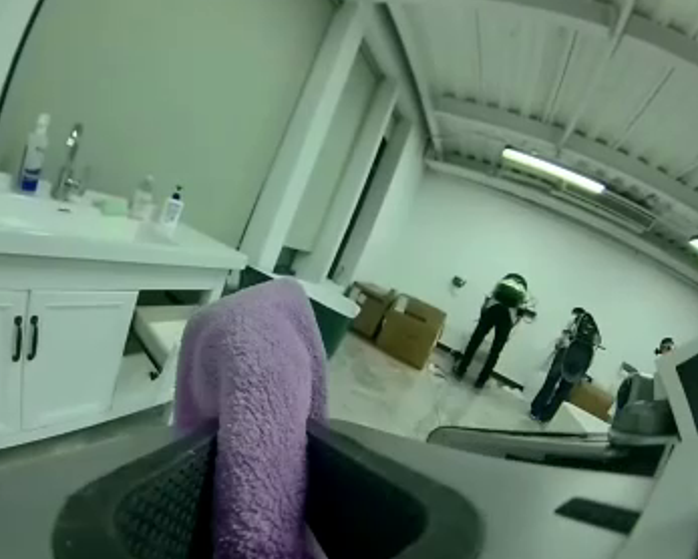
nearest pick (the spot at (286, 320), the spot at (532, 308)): spot at (286, 320)
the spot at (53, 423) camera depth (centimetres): 54
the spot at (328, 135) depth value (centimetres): 237
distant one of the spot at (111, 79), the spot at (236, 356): spot at (111, 79)
